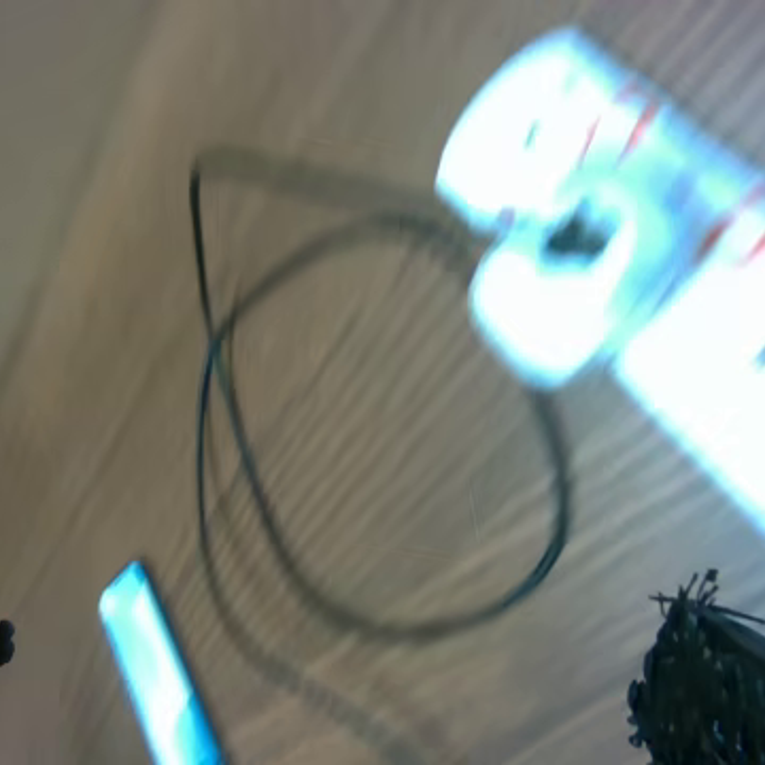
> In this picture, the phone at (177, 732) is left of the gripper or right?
left
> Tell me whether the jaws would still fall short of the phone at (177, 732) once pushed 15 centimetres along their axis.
yes
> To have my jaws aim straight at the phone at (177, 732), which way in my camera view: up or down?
down
